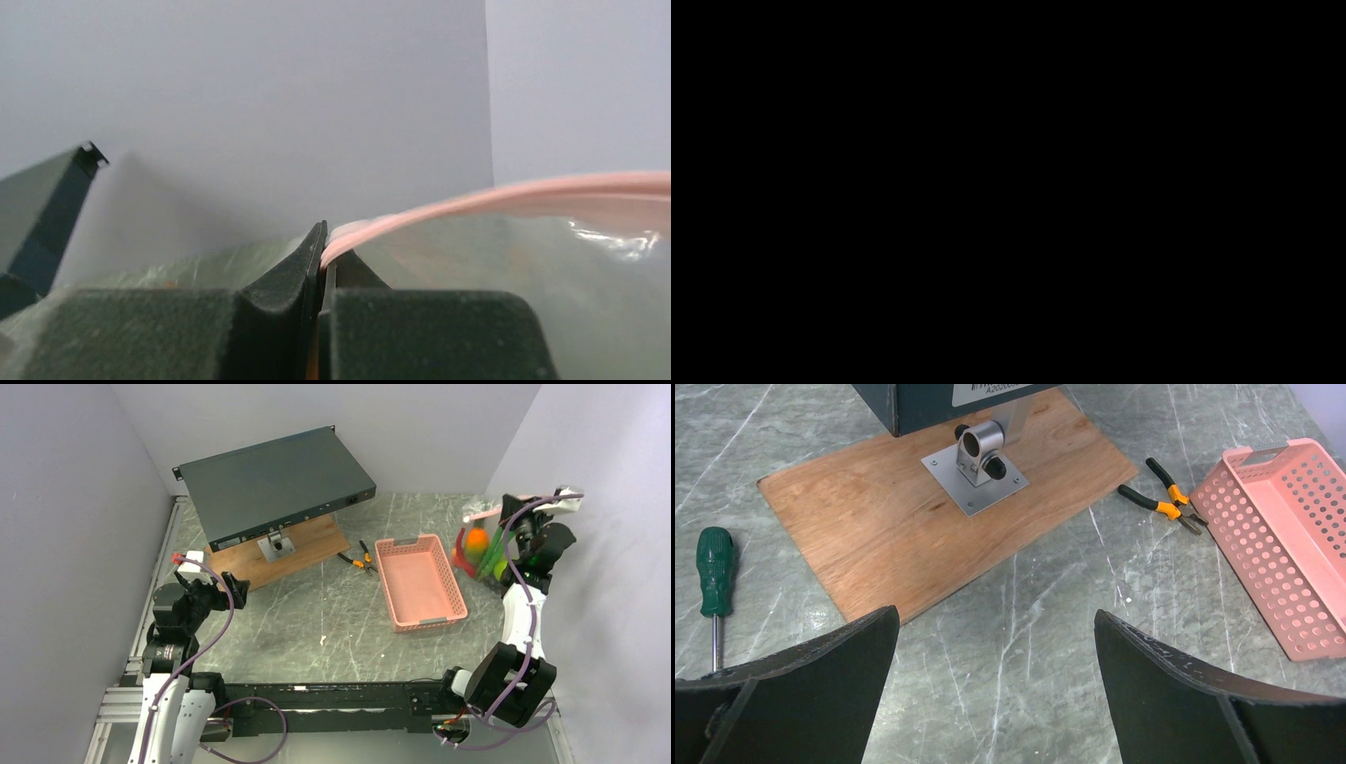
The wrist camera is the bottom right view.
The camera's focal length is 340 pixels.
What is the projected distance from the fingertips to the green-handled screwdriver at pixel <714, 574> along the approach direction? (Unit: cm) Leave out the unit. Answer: 11.4
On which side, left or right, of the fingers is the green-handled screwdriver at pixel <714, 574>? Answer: left
